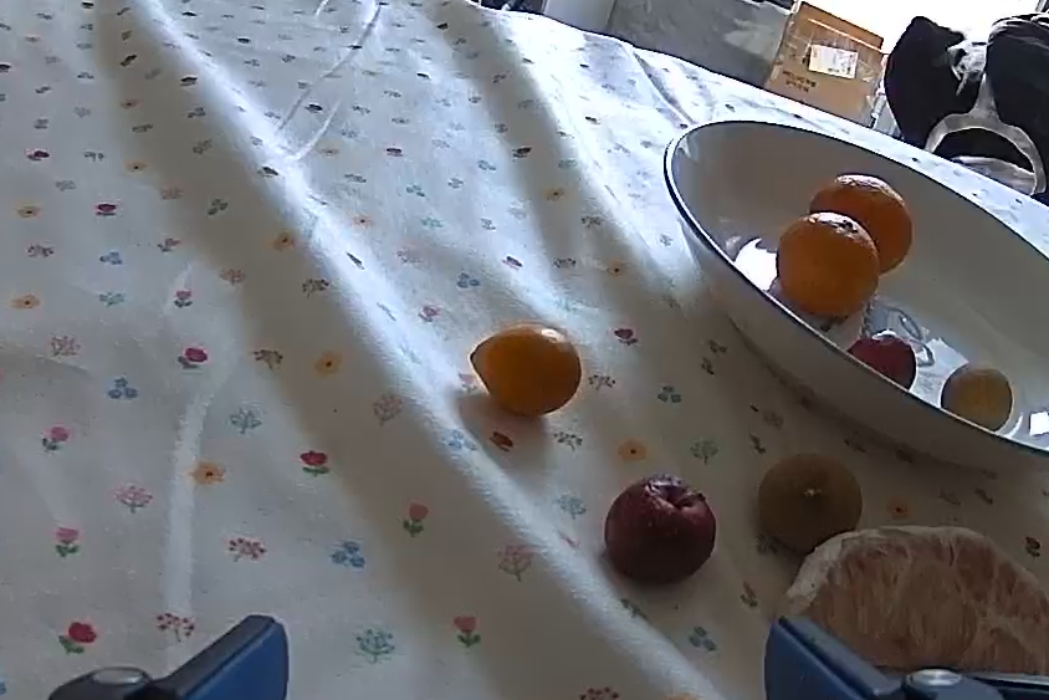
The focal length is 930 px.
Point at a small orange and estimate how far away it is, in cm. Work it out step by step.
Pixel: (827, 256)
Opposite edges: (829, 213), (829, 316)
Span in pixels = 316 - 213 = 103 px
True span ≈ 3.7 cm
Depth = focal length · true span / span in pixels = 930 · 3.7 / 103 = 33.4 cm
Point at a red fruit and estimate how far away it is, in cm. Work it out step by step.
Pixel: (661, 526)
Opposite edges: (608, 554), (709, 508)
Span in pixels = √((709 - 608)² + (554 - 508)²) = 111 px
True span ≈ 2.6 cm
Depth = focal length · true span / span in pixels = 930 · 2.6 / 111 = 21.8 cm
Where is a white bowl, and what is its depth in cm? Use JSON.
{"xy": [972, 291], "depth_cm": 37.2}
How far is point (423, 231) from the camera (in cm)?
31.0
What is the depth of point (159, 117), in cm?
31.7
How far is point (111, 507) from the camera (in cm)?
19.1
